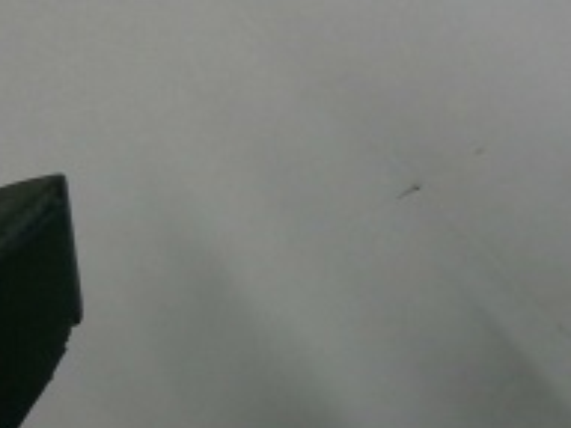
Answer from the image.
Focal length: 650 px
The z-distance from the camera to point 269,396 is 12.9 centimetres.
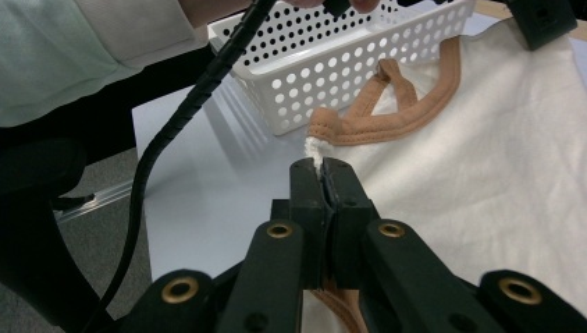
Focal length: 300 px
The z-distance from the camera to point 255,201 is 25.3 centimetres.
